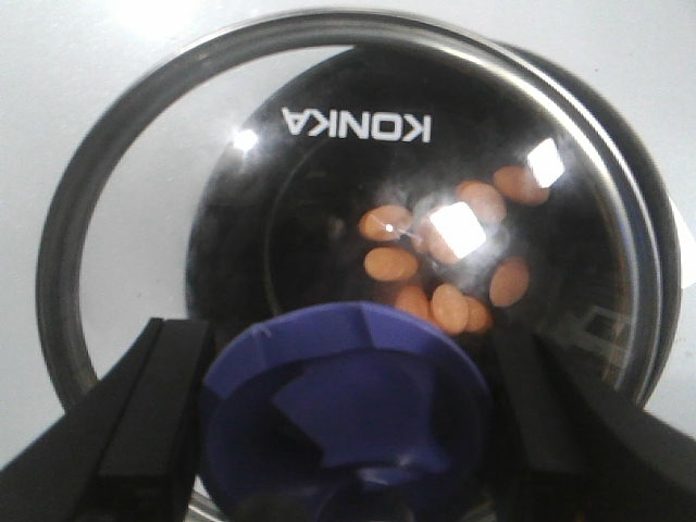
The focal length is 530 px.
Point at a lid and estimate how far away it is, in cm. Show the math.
Location: (498, 176)
Endpoints: (52, 208), (666, 204)
Size in pixels = sqrt((666 - 52)^2 + (208 - 204)^2) = 614 px
Physical size ≈ 19.0 cm
Distance from the camera = focal length * physical size / size in pixels = 530 * 19.0 / 614 = 16.4 cm
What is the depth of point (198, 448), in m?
0.099
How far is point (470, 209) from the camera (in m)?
0.181
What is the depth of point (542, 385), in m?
0.100
